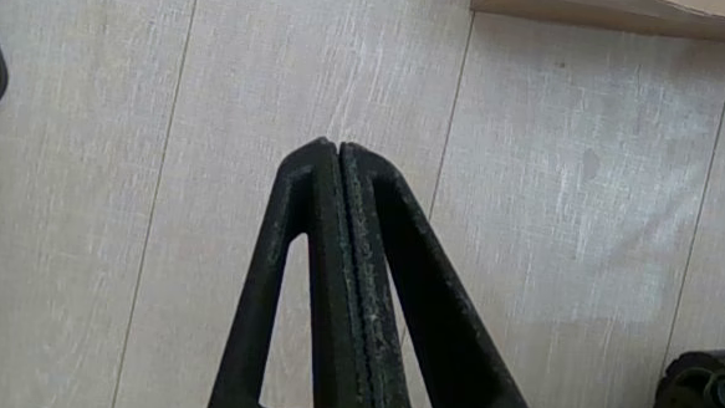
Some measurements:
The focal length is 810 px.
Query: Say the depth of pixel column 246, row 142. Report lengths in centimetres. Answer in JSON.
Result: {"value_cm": 60.6}
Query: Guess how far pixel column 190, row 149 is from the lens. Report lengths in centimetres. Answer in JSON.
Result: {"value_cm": 60.1}
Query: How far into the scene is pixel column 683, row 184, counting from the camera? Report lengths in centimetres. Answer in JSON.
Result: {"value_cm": 65.7}
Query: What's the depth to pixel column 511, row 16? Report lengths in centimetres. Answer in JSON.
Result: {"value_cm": 63.0}
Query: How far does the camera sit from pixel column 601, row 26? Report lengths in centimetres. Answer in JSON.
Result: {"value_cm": 63.3}
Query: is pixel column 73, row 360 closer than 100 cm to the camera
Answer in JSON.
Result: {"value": true}
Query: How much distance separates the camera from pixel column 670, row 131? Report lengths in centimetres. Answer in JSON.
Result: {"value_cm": 65.3}
